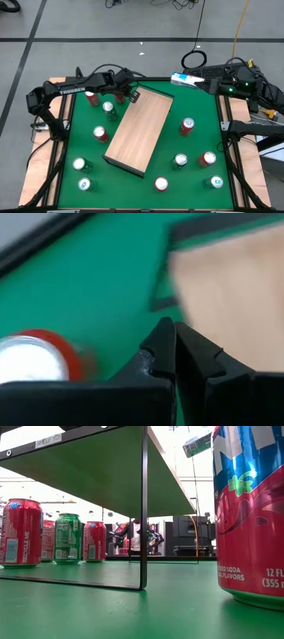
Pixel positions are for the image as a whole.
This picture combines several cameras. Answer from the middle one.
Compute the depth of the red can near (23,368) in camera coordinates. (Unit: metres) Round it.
Somewhere near 0.14 m.
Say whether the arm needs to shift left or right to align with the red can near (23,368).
That's left.
